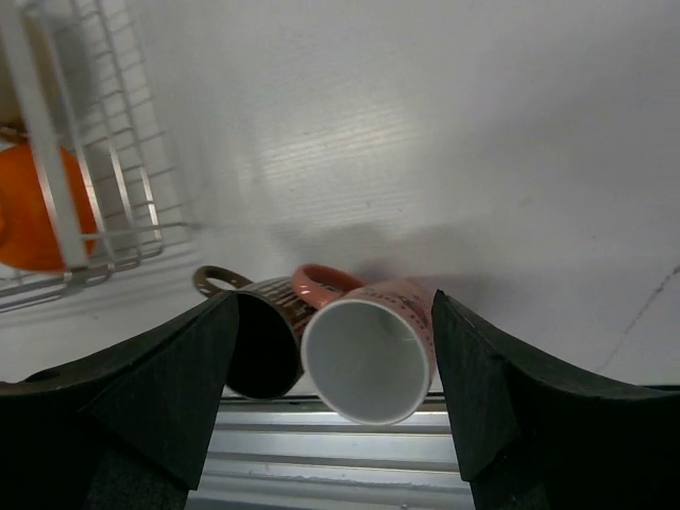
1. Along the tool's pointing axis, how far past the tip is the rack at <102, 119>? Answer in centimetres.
24.0 cm
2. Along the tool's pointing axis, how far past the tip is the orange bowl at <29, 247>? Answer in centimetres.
12.7 cm
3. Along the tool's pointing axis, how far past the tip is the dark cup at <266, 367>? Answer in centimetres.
3.0 cm
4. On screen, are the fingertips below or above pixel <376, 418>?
above
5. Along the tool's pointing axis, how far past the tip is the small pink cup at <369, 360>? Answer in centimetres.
2.7 cm
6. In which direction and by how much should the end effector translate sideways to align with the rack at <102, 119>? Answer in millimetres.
left 213 mm
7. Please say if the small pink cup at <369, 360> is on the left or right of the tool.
right
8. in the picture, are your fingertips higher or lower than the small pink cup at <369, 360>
higher
